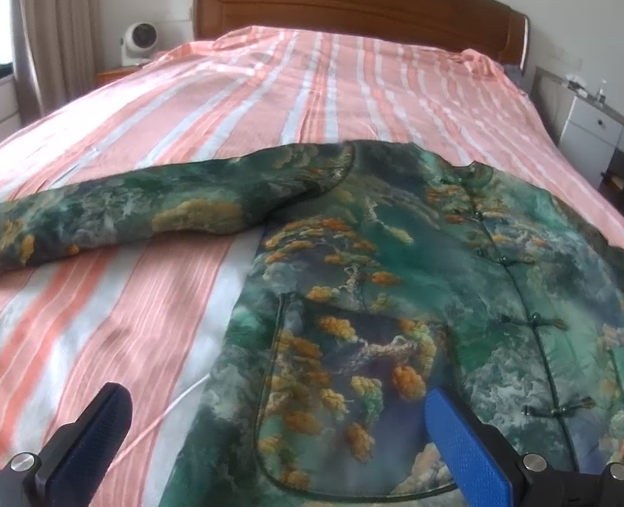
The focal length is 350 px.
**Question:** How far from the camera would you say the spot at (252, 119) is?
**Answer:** 69.6 cm

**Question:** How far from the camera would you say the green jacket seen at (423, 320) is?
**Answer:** 27.8 cm

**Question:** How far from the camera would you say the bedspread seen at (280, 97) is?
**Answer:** 88.8 cm

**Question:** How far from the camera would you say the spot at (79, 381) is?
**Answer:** 20.8 cm

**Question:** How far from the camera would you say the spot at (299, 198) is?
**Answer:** 38.3 cm

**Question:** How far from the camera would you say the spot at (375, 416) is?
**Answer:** 20.6 cm

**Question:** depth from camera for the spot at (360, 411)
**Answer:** 20.7 cm

